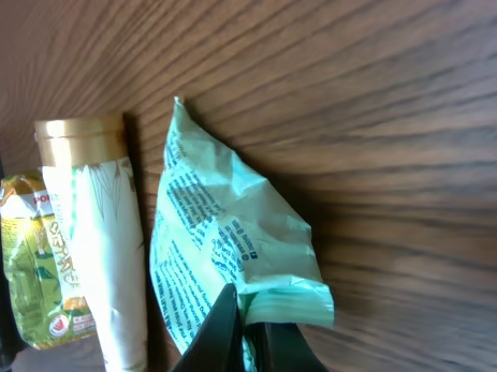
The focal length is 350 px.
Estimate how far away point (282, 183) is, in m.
0.139
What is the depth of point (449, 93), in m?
0.094
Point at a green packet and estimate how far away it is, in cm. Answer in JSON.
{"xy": [53, 316], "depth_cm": 26.3}
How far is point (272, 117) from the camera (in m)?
0.137
